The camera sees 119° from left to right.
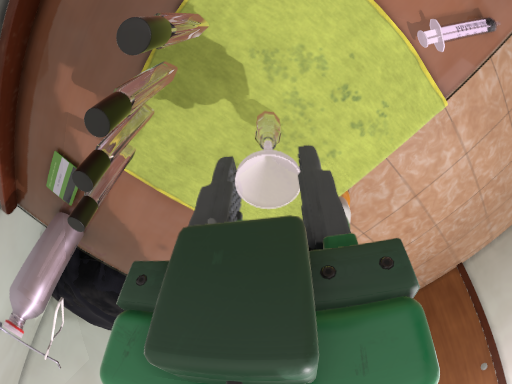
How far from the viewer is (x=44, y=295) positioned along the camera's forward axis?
0.760ft

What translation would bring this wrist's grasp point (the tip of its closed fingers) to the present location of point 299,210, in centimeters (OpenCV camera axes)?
(4.3, 3.6, 13.1)

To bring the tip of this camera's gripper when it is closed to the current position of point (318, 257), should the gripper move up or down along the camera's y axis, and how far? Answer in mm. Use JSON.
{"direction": "down", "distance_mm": 34}

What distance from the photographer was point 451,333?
140.2 centimetres

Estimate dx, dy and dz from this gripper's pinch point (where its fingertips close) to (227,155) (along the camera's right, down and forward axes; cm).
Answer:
(-3.7, -2.2, 8.8)

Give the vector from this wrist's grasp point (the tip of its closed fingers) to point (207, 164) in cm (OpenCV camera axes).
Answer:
(-5.9, -1.4, 9.5)

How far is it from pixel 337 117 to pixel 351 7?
0.102 m

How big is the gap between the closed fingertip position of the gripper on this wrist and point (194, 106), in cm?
10.6

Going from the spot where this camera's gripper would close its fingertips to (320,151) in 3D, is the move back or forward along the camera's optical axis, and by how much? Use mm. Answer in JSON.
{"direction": "forward", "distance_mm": 80}

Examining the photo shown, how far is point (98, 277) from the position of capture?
0.547 meters

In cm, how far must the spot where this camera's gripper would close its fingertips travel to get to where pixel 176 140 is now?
12.3

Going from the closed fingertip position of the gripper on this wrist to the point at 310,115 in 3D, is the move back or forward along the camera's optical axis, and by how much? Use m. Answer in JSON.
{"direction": "forward", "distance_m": 0.057}

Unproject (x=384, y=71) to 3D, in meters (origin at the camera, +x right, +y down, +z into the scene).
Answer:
(0.114, -0.107, 0.181)

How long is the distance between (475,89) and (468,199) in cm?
77.4

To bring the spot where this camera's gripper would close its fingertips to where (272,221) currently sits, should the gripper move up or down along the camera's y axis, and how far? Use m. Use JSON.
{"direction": "down", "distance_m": 0.021}

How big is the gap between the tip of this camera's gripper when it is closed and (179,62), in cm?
12.6

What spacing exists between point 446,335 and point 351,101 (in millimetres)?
2394

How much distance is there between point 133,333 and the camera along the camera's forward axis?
0.058m

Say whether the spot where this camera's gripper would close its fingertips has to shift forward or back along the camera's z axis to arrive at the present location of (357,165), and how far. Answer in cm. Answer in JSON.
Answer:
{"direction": "forward", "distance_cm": 8.7}

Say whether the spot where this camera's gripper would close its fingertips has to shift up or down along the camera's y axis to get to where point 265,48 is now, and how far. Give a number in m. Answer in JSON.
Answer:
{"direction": "up", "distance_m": 0.103}
